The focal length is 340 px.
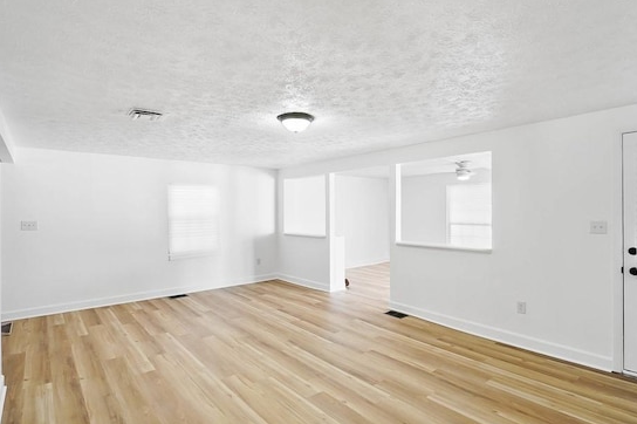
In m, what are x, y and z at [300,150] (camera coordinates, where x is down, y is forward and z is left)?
(-0.94, 5.16, 0.28)

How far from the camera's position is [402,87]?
8.57 feet

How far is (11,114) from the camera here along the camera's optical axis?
3.17 meters

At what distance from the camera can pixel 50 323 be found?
14.6 feet

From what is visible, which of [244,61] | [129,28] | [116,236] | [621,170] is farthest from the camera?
[116,236]

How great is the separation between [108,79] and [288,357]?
2896 millimetres

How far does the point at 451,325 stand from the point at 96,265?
210 inches

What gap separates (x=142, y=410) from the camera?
248 centimetres

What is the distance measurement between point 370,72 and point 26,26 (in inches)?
76.9

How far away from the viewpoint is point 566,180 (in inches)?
135

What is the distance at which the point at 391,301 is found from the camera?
16.6ft

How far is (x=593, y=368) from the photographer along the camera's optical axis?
3.16 m

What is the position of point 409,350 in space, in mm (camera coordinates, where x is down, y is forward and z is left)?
(1475, 3546, -961)

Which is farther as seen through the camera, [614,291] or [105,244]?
[105,244]

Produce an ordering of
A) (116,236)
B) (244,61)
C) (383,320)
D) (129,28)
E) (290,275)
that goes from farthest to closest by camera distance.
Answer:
(290,275), (116,236), (383,320), (244,61), (129,28)

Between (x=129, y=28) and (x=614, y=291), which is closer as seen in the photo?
(x=129, y=28)

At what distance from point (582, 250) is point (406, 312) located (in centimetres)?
228

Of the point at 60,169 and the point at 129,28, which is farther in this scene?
the point at 60,169

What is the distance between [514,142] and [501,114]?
25.1 inches

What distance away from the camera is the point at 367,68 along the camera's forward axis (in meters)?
2.27

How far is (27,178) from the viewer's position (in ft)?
15.6

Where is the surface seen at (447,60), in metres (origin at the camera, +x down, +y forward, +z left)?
(-0.96, 2.16, -0.82)

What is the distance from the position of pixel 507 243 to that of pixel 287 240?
14.4 feet
